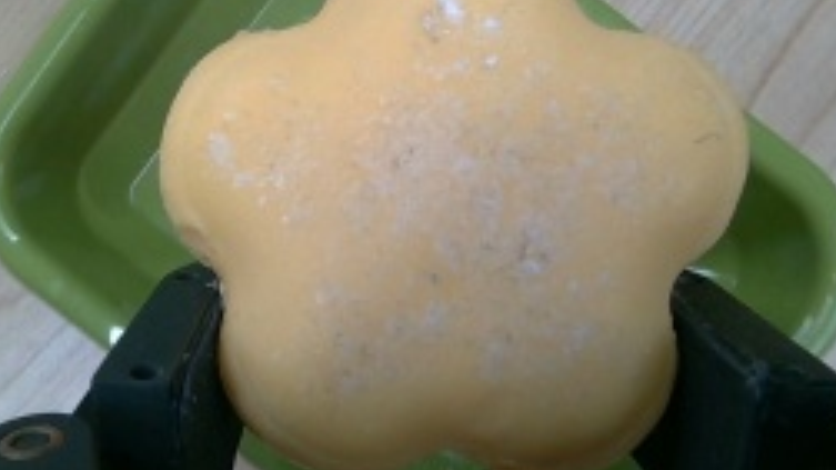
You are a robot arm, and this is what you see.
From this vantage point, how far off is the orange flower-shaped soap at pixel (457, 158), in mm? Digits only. 68
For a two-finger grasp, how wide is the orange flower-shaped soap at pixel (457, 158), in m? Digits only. 0.059
